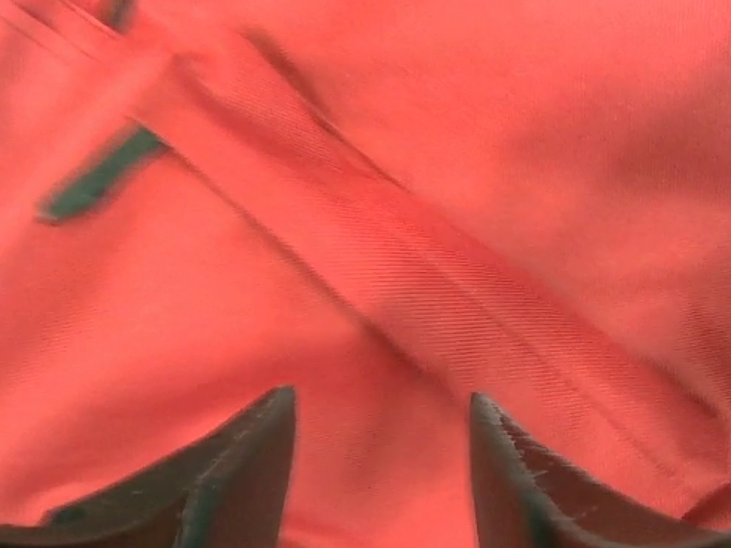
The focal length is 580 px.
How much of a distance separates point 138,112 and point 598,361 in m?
0.180

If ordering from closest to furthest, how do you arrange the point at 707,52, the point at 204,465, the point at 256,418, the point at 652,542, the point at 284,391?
1. the point at 652,542
2. the point at 204,465
3. the point at 256,418
4. the point at 284,391
5. the point at 707,52

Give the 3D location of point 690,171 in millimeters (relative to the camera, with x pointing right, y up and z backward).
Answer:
(108, 34, -185)

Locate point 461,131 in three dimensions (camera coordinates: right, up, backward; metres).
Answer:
(0.033, 0.049, -0.201)

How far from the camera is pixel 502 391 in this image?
195 millimetres

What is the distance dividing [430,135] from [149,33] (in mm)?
104

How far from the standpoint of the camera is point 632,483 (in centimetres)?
17.9

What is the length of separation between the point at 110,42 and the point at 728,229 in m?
0.223

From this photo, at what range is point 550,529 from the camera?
0.214 feet

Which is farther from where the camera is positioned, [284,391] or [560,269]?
[560,269]

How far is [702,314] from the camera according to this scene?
19.6 cm

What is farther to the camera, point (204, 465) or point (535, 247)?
point (535, 247)

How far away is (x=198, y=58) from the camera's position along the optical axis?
0.678ft

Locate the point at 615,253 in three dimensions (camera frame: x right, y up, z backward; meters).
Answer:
(0.089, 0.007, -0.199)

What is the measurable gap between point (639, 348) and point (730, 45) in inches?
4.00

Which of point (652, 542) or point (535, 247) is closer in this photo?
point (652, 542)

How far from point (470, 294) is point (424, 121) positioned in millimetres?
62

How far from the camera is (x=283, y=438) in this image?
12.9cm

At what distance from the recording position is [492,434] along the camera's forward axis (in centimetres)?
10.8

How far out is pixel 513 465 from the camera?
92 millimetres

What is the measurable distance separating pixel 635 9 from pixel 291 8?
111mm

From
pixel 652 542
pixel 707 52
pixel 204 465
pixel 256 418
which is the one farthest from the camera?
pixel 707 52

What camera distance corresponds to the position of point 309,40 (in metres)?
0.202
